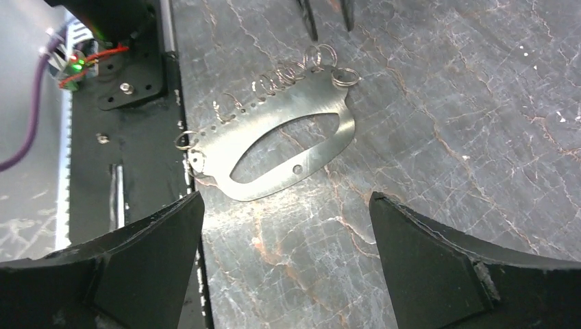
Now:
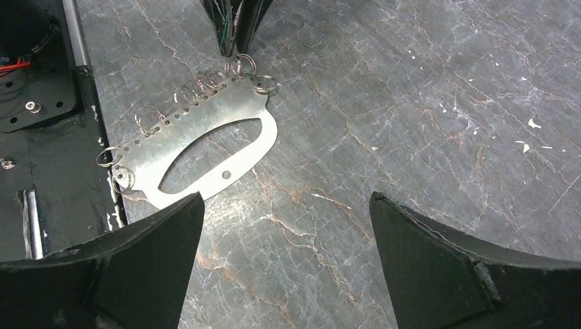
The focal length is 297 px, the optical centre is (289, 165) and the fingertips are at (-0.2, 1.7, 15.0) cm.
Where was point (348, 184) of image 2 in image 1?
[430, 194]
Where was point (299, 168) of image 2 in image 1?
[376, 171]
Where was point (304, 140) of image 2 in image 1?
[384, 141]
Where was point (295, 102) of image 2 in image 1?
[377, 99]
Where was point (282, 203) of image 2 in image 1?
[354, 207]
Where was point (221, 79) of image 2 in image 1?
[300, 70]
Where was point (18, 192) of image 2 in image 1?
[109, 166]
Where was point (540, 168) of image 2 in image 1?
out of view
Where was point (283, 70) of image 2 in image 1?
[367, 64]
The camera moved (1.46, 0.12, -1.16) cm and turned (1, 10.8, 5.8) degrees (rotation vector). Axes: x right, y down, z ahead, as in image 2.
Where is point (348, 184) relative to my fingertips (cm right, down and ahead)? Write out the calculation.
In image 1: (430, 194)
Lens distortion: small
Without the rotation = (430, 194) rotated by (-1, -10.8, -5.8) degrees = (369, 186)
Parallax in x = 369 - 348 = 21 px
Pixels from centre = 369 - 289 = 80 px
Depth = (focal length · move right - pixels from centre · move ahead) / parallax = (297 · 1.46 - 80 · (-1.16)) / 21 = (433.62 - (-92.8)) / 21 = 526.42 / 21 = 25.1 cm
Right of the camera = (x - centre x) · depth / focal length = (348 - 289) · 25.1 / 297 = 5.0 cm
Down from the camera = (y - centre y) · depth / focal length = (184 - 165) · 25.1 / 297 = 1.6 cm
Offset = (right, down, depth) - fingertips = (5.0, 1.6, 25.1) - (-0.2, 1.7, 15.0) = (5.2, -0.1, 10.1) cm
Between the fingers? no
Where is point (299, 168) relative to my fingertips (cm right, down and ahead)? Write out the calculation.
In image 1: (376, 171)
Lens distortion: small
Without the rotation = (376, 171) rotated by (-1, -10.8, -5.8) degrees = (318, 170)
Parallax in x = 318 - 299 = 19 px
Pixels from centre = 318 - 289 = 29 px
Depth = (focal length · move right - pixels from centre · move ahead) / parallax = (297 · 1.46 - 29 · (-1.16)) / 19 = (433.62 - (-33.64)) / 19 = 467.26 / 19 = 24.6 cm
Right of the camera = (x - centre x) · depth / focal length = (299 - 289) · 24.6 / 297 = 0.8 cm
Down from the camera = (y - centre y) · depth / focal length = (168 - 165) · 24.6 / 297 = 0.2 cm
Offset = (right, down, depth) - fingertips = (0.8, 0.2, 24.6) - (-0.2, 1.7, 15.0) = (1.0, -1.5, 9.6) cm
Between the fingers? no
